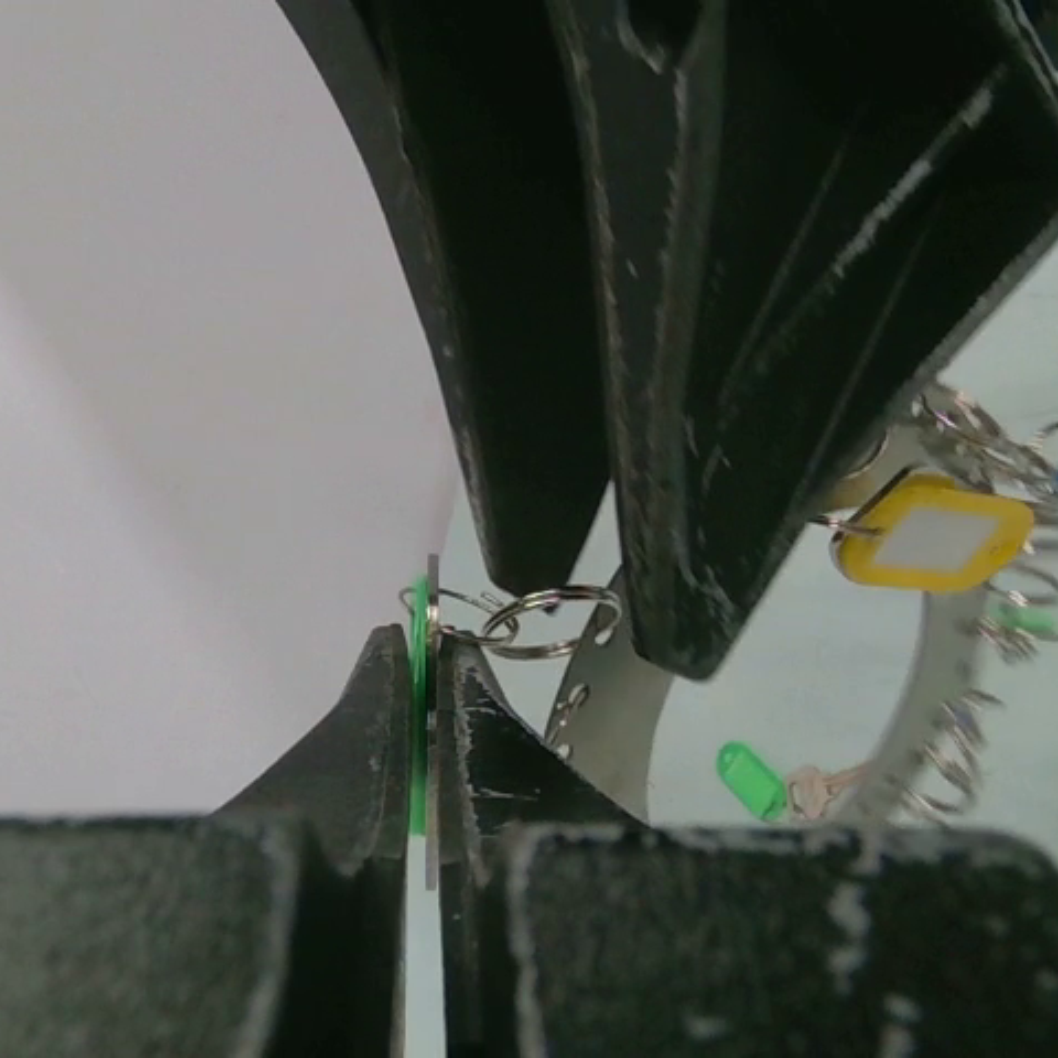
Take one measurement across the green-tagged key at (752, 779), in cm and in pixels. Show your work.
True span: about 4.3 cm
Endpoints: (721, 748), (782, 809)
Span in pixels = sqrt((782 - 721)^2 + (809 - 748)^2) = 86 px
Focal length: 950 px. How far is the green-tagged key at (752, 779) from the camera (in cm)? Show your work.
Depth = focal length * true span / span in pixels = 950 * 4.3 / 86 = 47.5 cm
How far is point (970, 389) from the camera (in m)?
0.440
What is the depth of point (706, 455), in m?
0.111
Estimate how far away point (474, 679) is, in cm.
11.8
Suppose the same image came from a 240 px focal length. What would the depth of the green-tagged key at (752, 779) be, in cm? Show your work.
Depth = focal length * true span / span in pixels = 240 * 4.3 / 86 = 12.0 cm
